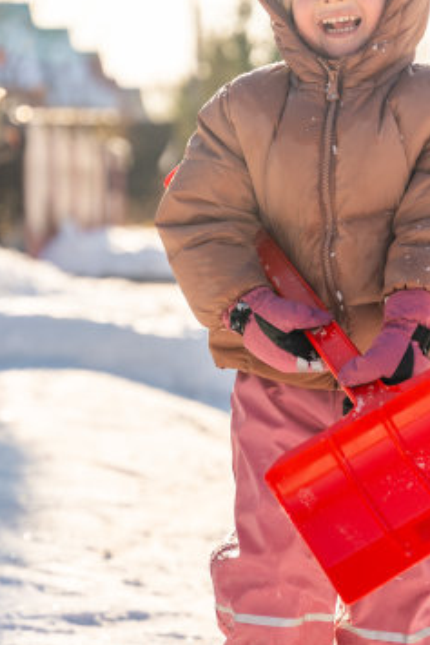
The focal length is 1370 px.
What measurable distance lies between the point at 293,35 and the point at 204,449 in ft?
9.95

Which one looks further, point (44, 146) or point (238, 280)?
point (44, 146)

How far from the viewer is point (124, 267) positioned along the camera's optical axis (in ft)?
50.5

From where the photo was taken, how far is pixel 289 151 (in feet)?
7.67

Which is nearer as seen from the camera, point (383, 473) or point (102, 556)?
point (383, 473)

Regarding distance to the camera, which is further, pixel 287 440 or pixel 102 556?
pixel 102 556

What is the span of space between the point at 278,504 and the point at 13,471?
2480 millimetres

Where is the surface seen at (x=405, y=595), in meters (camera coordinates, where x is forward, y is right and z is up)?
(2.29, 0.32, -0.46)

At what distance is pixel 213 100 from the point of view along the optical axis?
2445 mm

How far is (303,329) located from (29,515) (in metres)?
2.11

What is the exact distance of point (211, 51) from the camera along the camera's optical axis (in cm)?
3439

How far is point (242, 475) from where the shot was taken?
2.40 m

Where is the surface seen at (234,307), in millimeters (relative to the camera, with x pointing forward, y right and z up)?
(2335, 34, 25)

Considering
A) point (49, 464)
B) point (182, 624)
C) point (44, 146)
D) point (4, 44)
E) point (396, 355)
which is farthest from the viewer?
point (4, 44)

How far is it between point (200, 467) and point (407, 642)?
276cm

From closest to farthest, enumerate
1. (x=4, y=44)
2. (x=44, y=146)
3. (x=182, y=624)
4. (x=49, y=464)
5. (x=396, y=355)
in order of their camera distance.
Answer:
1. (x=396, y=355)
2. (x=182, y=624)
3. (x=49, y=464)
4. (x=44, y=146)
5. (x=4, y=44)

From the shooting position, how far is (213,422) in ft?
19.0

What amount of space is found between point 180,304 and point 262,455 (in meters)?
6.70

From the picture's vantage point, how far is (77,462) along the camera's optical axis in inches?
191

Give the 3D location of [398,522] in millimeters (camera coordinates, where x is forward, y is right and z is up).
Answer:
(2174, 293, -319)

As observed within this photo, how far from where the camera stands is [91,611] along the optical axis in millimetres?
3280

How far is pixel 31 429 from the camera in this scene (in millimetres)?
5228

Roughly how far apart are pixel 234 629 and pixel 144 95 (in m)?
46.3
